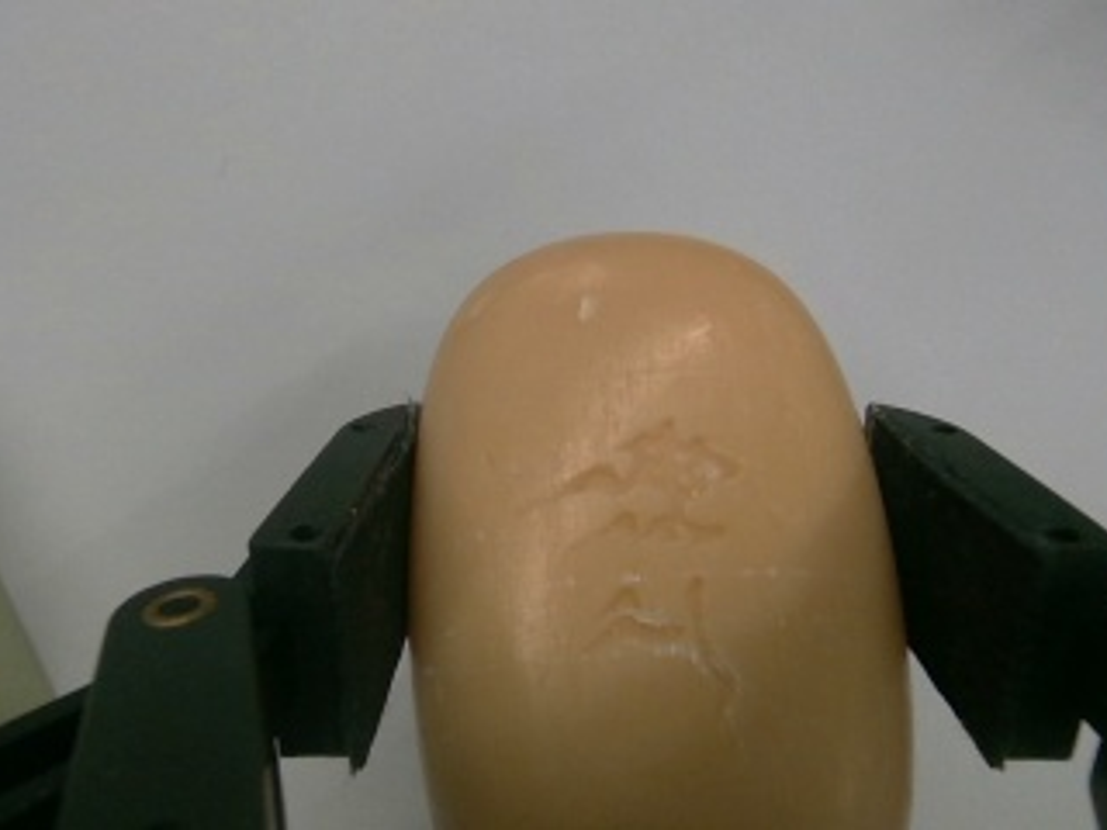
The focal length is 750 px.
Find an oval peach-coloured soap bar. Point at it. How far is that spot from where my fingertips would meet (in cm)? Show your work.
Where the fingertips would meet: at (628, 465), depth: about 11.4 cm
Oval peach-coloured soap bar: at (659, 638), depth: about 7.2 cm
Forward = object depth - fingertip depth = 7.2 - 11.4 = -4.2 cm
Right of the fingertips: about 0.0 cm
Down from the fingertips: about 1.4 cm
Straight-line distance = sqrt(forward^2 + right^2 + down^2) = sqrt((-4.2)^2 + 0.0^2 + 1.4^2) = 4.4 cm
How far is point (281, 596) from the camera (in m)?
0.07
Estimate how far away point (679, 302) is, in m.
0.09
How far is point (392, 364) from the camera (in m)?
0.18
